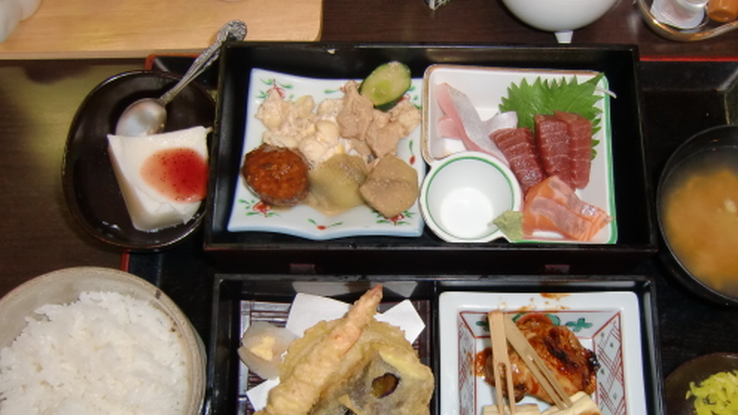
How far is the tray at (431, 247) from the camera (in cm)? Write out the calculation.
Edge pixels: (212, 158), (644, 158)
Real size ≈ 28.5 cm
Size in pixels = 644 - 212 = 432 px
Focal length ≈ 660 px
Distance = focal length * real size / size in pixels = 660 * 28.5 / 432 = 43.5 cm
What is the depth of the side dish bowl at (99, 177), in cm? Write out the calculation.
Edge pixels: (139, 70), (139, 250)
Real size ≈ 12.3 cm
Size in pixels = 250 - 70 = 180 px
Distance = focal length * real size / size in pixels = 660 * 12.3 / 180 = 45.1 cm
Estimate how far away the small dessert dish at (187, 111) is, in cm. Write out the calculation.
Edge pixels: (138, 70), (138, 250)
Real size ≈ 12.2 cm
Size in pixels = 250 - 70 = 180 px
Distance = focal length * real size / size in pixels = 660 * 12.2 / 180 = 44.7 cm
